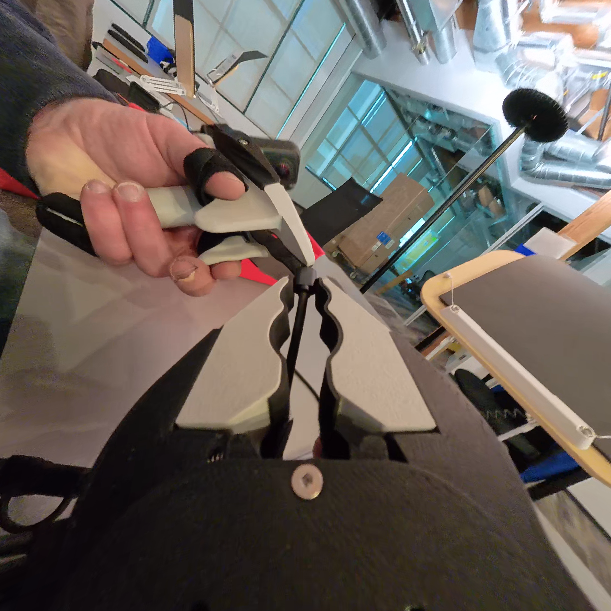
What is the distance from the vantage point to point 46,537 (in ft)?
0.381

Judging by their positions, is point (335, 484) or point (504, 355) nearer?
point (335, 484)

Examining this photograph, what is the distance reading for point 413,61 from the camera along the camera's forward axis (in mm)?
3555

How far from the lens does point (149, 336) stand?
0.229 meters

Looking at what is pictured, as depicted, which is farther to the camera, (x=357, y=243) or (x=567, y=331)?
(x=357, y=243)

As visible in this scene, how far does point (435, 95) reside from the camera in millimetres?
3241

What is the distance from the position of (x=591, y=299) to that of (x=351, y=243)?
3957mm

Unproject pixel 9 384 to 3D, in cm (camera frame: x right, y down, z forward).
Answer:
(-17.1, 4.6, 14.8)

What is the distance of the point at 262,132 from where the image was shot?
462.1 cm

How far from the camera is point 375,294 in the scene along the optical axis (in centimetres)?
456.1

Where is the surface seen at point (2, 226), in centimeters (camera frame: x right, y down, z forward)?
(-28.9, -7.6, 24.5)

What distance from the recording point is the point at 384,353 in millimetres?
85

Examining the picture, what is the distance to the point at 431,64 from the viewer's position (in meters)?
3.362

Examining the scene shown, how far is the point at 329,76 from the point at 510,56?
9.976 feet

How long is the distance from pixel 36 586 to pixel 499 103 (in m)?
4.048

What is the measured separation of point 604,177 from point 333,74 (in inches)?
164.35

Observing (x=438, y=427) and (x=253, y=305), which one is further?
(x=253, y=305)
